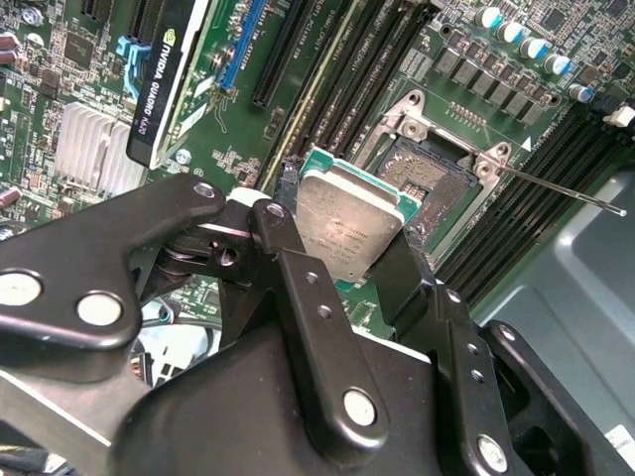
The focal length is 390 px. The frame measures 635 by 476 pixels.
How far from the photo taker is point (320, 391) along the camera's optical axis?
2.41 inches

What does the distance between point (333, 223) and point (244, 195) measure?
0.039 metres

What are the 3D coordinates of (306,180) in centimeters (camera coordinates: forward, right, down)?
(13.8, -0.3, -1.9)

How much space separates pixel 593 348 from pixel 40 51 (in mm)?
300

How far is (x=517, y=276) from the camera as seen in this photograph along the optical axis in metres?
0.245

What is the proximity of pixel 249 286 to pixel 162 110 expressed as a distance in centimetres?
7.1

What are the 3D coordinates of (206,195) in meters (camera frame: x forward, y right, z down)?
(0.104, -0.029, -0.010)

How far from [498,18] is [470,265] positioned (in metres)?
0.136

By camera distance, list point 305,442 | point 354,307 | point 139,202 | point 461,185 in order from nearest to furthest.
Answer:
1. point 305,442
2. point 139,202
3. point 461,185
4. point 354,307

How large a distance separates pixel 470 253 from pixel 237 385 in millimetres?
206

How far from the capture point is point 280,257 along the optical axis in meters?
0.089

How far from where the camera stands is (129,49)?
0.563ft

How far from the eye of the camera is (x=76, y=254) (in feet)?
0.218

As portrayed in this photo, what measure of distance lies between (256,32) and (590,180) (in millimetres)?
191

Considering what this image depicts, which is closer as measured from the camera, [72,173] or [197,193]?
[197,193]

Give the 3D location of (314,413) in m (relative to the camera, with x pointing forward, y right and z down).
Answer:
(0.061, 0.000, 0.028)

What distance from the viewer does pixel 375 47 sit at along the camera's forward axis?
18.1 cm

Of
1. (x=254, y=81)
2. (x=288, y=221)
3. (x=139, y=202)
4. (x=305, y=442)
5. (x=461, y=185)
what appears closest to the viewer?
(x=305, y=442)

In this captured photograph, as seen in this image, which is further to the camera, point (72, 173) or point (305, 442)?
point (72, 173)

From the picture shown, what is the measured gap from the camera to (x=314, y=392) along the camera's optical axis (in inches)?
2.44

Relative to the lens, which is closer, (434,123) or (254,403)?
(254,403)

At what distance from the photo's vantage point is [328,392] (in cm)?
6.1

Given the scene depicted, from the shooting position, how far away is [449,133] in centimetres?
20.0
